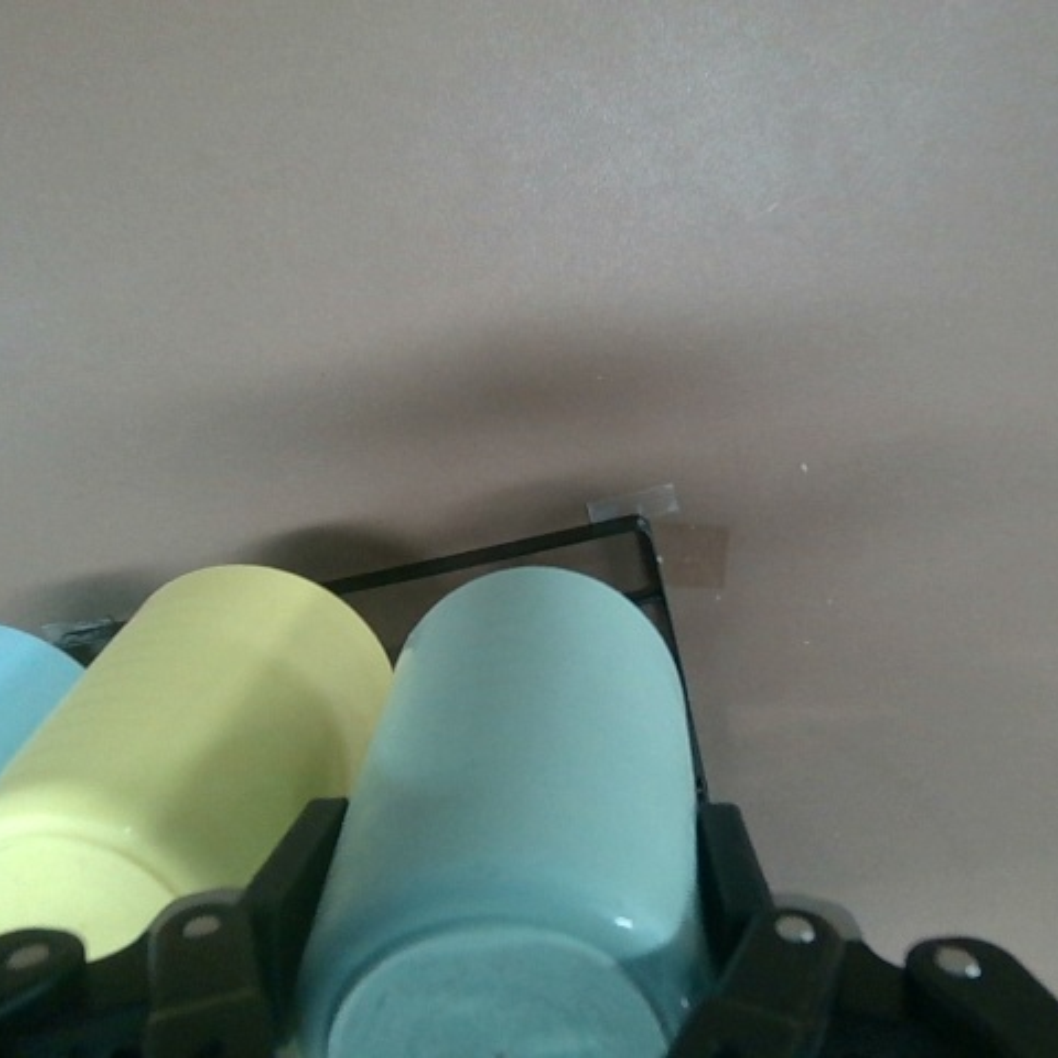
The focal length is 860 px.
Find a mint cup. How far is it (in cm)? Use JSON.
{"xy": [510, 818], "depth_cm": 12.1}
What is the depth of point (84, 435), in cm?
28.9
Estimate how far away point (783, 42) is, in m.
0.246
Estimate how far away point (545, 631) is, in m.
0.167
